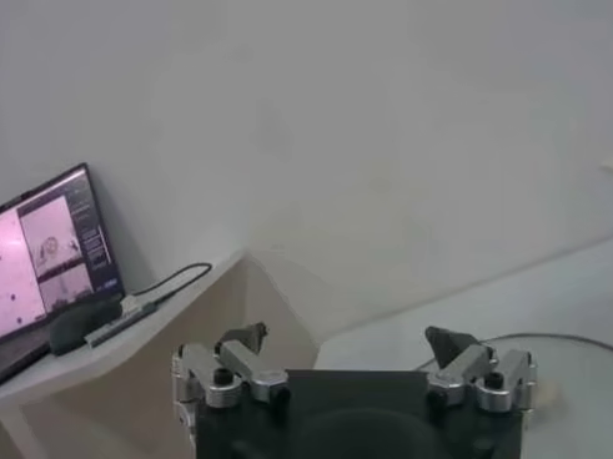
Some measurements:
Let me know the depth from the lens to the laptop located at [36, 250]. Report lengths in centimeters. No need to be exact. 78 cm.
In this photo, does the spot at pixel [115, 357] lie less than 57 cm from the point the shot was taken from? Yes.
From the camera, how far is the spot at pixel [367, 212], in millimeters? 647 mm.
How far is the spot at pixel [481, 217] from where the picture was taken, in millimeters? 605 mm.
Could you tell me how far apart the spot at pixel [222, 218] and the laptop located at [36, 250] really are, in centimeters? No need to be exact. 36 cm.
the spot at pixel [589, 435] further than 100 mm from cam Yes.
